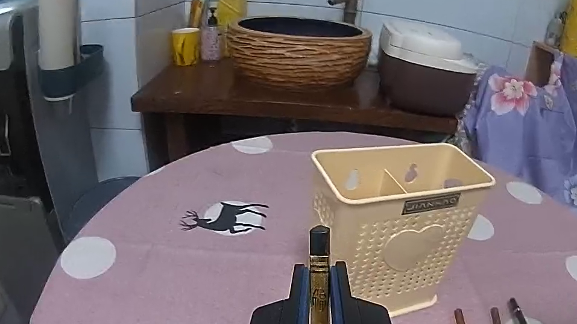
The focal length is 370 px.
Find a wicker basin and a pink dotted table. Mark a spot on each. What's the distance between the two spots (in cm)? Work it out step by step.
Wicker basin: at (297, 53), depth: about 78.5 cm
Pink dotted table: at (137, 293), depth: about 32.7 cm
Difference in the image plane: about 41.5 cm
Depth difference = 78.5 - 32.7 = 45.8 cm
Distance = sqrt(difference in the image plane^2 + depth difference^2) = sqrt(41.5^2 + 45.8^2) = 61.8 cm
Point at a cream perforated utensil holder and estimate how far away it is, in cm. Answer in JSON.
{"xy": [400, 225], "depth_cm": 26.7}
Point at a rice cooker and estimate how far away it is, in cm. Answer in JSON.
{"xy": [424, 71], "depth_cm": 76.0}
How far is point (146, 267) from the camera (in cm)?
35.8
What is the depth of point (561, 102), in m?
0.90
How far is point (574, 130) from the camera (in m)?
0.91
